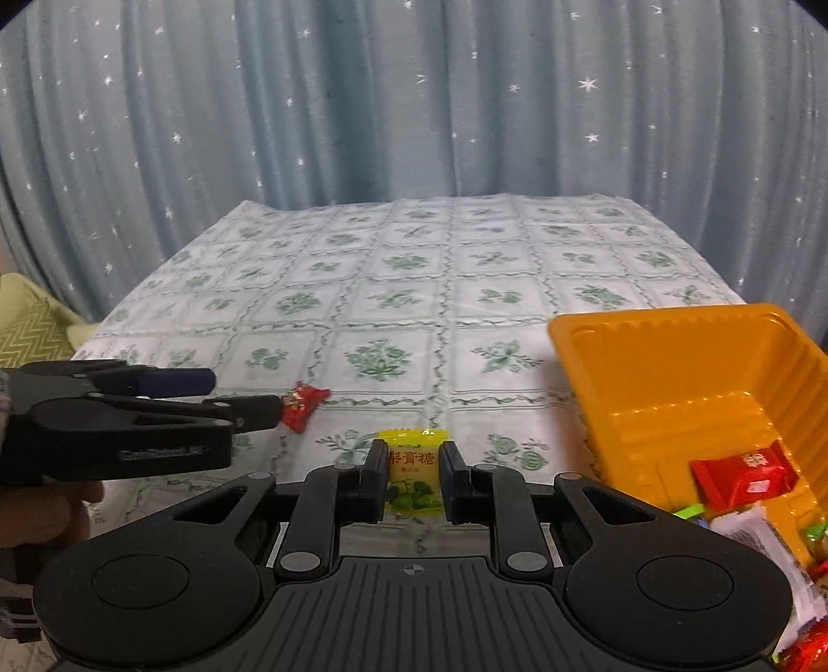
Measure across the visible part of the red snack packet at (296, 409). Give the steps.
Actual size ≈ 3.4 cm
Endpoints: (285, 425), (313, 387)
Size in the image = √((313 - 285)² + (425 - 387)²) = 47 px
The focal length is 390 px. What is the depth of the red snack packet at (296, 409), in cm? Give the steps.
Distance = focal length · actual size / size in the image = 390 · 3.4 / 47 = 28.2 cm
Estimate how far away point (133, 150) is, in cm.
62.3
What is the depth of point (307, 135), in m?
0.65
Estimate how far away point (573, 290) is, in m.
0.36
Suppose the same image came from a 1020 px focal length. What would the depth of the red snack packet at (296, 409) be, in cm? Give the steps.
Distance = focal length · actual size / size in the image = 1020 · 3.4 / 47 = 73.8 cm
